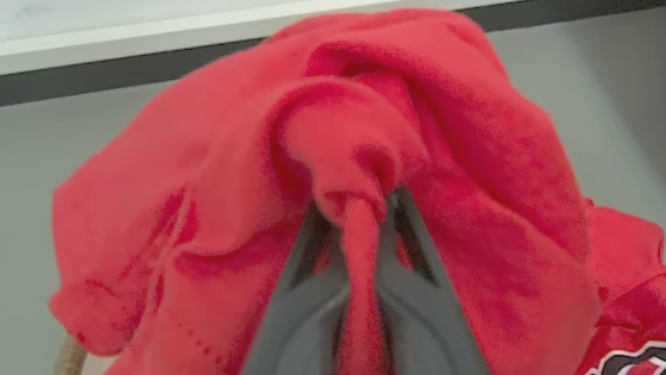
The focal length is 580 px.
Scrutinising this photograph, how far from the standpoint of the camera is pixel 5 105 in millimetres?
531

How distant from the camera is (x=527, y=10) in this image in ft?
1.95

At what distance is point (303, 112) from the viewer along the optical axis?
93mm

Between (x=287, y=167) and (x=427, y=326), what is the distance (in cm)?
3.6

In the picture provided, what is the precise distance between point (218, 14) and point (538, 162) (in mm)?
453

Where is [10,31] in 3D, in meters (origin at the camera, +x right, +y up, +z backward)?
(-0.265, 0.128, -0.475)

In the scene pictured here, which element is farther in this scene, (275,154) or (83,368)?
(83,368)

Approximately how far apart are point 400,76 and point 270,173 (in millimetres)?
30

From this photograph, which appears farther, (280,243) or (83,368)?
(83,368)

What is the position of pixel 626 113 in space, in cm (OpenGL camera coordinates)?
(29.2, 7.3, -56.5)

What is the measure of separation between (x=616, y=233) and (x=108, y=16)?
420mm

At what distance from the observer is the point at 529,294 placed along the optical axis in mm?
105

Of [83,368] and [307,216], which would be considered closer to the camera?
[307,216]

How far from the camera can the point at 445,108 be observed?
0.10 meters

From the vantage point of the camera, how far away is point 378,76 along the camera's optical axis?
10.4 centimetres

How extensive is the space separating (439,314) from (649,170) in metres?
0.54

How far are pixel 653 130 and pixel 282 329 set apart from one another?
0.58 meters

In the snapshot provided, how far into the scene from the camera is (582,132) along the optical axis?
54.9 cm

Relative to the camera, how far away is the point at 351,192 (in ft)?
0.28

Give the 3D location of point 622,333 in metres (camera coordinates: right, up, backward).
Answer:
(0.150, -0.076, -0.300)

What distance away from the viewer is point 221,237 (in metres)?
0.10
